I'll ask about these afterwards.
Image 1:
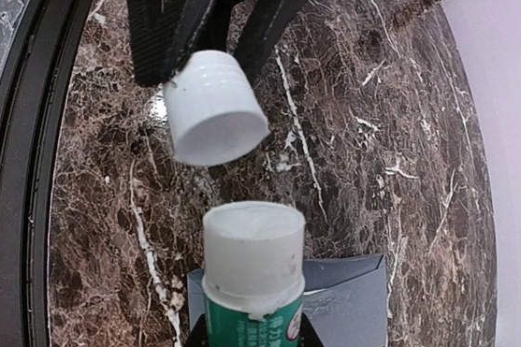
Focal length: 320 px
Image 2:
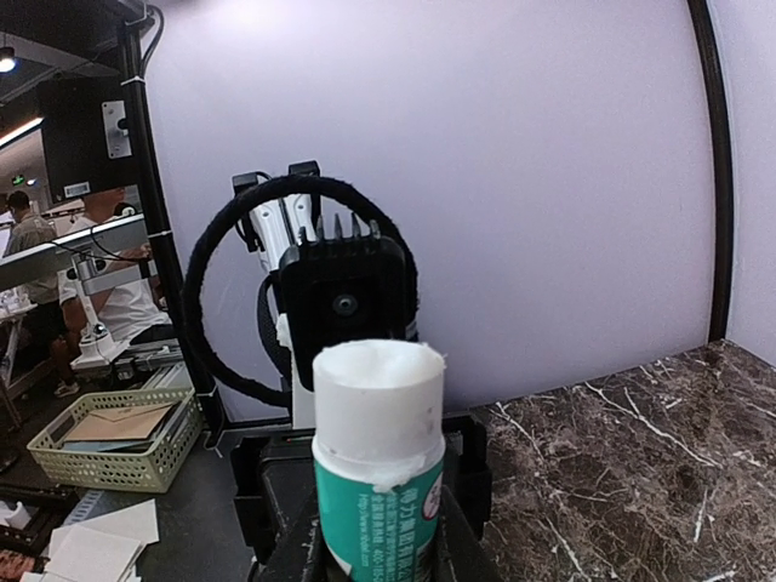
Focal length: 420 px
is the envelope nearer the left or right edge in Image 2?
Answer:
left
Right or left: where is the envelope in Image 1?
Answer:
right
